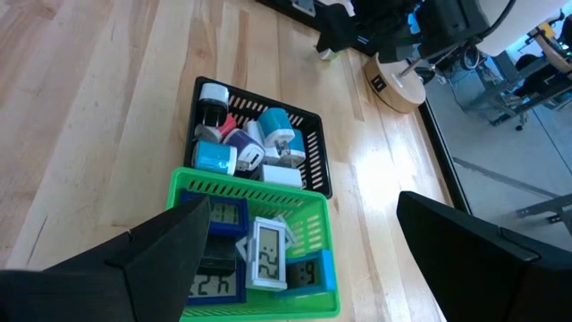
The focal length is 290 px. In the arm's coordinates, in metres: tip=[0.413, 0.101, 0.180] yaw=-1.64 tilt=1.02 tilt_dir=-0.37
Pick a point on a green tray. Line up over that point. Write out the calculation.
Green tray: at (300, 205)
Where the gripper would land: (204, 289)
Error right in the picture ~ 0.082 m
Error up in the picture ~ 0.085 m
Picture right, in the arm's axes = (cos(yaw), sin(yaw)) = (cos(-1.64), sin(-1.64)) = (-0.069, -0.998)
Picture up, in the arm's axes = (-sin(yaw), cos(yaw)) = (0.998, -0.069)
Move = error right * picture right + error up * picture up = 0.082 * (-0.069, -0.998) + 0.085 * (0.998, -0.069) = (0.079, -0.088) m
New position = tip + move = (0.413, 0.101) + (0.079, -0.088) = (0.492, 0.013) m
Length of the move = sqrt(0.079**2 + (-0.088)**2) = 0.118 m
Lined up already (within 0.02 m)? 0.118 >= 0.02, so no
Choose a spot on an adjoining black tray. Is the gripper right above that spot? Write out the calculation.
Adjoining black tray: at (248, 104)
Where the gripper would land: (204, 289)
Error right in the picture ~ 0.015 m
Error up in the picture ~ 0.192 m
Picture right, in the arm's axes = (cos(yaw), sin(yaw)) = (cos(-1.64), sin(-1.64)) = (-0.069, -0.998)
Picture up, in the arm's axes = (-sin(yaw), cos(yaw)) = (0.998, -0.069)
Move = error right * picture right + error up * picture up = 0.015 * (-0.069, -0.998) + 0.192 * (0.998, -0.069) = (0.191, -0.028) m
New position = tip + move = (0.413, 0.101) + (0.191, -0.028) = (0.604, 0.073) m
Length of the move = sqrt(0.191**2 + (-0.028)**2) = 0.193 m
Lined up (within 0.02 m)? 0.193 >= 0.02, so no
